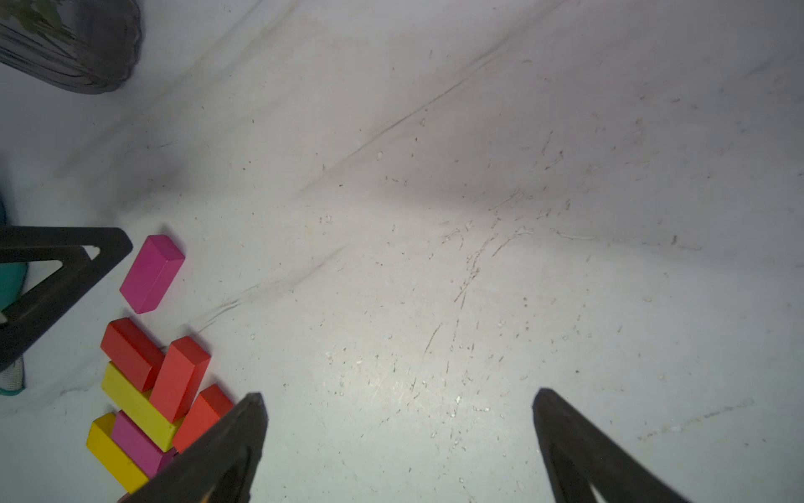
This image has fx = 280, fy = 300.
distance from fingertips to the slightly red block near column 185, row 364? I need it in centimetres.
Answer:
Something like 21.8 cm.
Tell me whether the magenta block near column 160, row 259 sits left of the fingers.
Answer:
yep
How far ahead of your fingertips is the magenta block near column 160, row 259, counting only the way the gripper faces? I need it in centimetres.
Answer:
The magenta block near column 160, row 259: 13.5 cm.
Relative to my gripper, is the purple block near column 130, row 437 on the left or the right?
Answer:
Going by the photo, left.
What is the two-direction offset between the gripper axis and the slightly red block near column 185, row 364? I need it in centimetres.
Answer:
Go 17.1 cm to the left and 9.2 cm down.
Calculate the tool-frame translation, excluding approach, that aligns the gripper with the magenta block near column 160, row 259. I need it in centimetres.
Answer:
To center the magenta block near column 160, row 259 on the tool axis, the gripper moves 19.3 cm to the left and 2.3 cm down.
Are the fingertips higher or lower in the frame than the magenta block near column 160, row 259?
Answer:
The fingertips are lower in the frame.
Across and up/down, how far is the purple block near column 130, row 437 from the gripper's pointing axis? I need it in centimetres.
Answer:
To center the purple block near column 130, row 437 on the tool axis, the gripper moves 24.0 cm to the left and 16.7 cm down.
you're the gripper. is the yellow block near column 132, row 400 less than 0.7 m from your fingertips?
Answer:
yep
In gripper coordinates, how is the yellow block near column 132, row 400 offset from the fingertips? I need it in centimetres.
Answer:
The hand-frame displacement from the fingertips to the yellow block near column 132, row 400 is 23.5 cm to the left, 13.7 cm down and 10.1 cm forward.
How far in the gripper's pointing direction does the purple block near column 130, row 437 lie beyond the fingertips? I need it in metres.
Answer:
Looks like 0.090 m.
